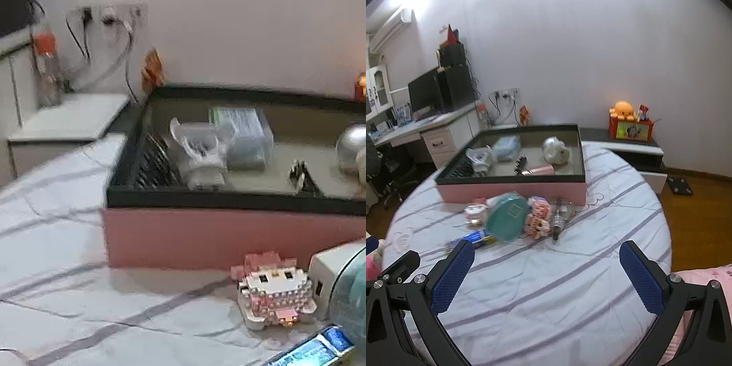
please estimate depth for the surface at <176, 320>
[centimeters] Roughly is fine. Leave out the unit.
23
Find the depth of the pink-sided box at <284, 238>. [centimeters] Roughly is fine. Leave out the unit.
26
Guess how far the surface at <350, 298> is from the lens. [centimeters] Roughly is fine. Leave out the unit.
20
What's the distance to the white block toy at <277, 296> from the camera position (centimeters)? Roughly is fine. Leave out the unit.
22
